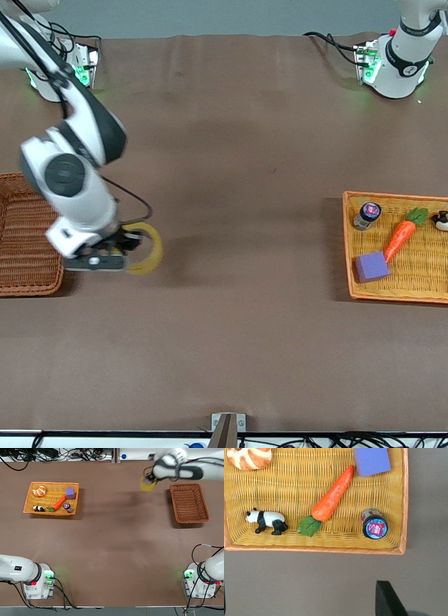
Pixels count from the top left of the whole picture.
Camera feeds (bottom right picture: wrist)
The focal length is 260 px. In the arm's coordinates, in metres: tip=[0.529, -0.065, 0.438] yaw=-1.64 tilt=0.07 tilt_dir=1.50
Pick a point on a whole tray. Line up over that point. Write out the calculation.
Whole tray: pixel (404, 482)
Spot straight below the gripper: (324, 510)
Gap right in the image: about 0.162 m
Gap up in the image: about 0.060 m
Image right, in the arm's axes = (cos(yaw), sin(yaw)) = (cos(-1.64), sin(-1.64)) = (-0.069, -0.998)
Image up, in the arm's axes = (-sin(yaw), cos(yaw)) = (0.998, -0.069)
Move = gap right * image right + gap up * image up = 0.162 * (-0.069, -0.998) + 0.060 * (0.998, -0.069) = (0.049, -0.166) m
Target = tip + move = (0.529, -0.065) + (0.049, -0.166) = (0.578, -0.231) m
Distance to move = sqrt(0.049^2 + (-0.166)^2) = 0.173 m
Lined up already (within 0.02 m)? 0.173 >= 0.02, so no
